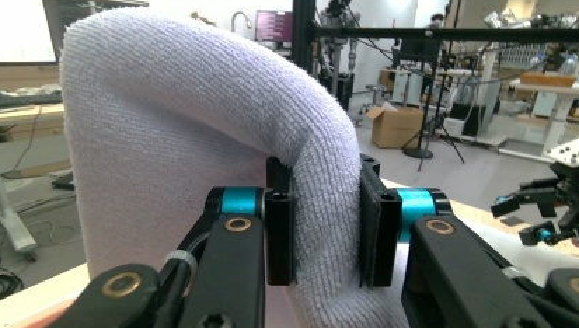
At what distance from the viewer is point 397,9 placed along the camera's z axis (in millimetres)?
4404

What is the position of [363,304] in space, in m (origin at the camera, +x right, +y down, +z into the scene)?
(0.020, 0.037, 0.081)

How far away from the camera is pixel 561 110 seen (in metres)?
2.92

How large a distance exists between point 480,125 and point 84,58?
12.006ft

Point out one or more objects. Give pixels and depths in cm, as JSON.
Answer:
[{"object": "towel", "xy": [203, 135], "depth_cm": 9.5}]

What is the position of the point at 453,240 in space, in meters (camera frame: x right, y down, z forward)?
(0.036, 0.017, 0.066)

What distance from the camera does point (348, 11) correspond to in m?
1.38

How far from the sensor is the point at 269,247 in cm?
8.1

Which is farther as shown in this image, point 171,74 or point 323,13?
point 323,13

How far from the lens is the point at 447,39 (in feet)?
3.52

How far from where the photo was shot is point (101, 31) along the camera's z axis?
8.5 cm

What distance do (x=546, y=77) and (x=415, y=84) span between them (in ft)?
4.74

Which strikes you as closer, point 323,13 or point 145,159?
point 145,159

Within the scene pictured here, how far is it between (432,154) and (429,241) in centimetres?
299.7

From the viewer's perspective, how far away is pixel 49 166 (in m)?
2.07

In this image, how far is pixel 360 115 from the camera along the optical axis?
4.09 m

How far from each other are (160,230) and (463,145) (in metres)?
3.57

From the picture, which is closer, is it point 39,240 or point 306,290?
point 306,290
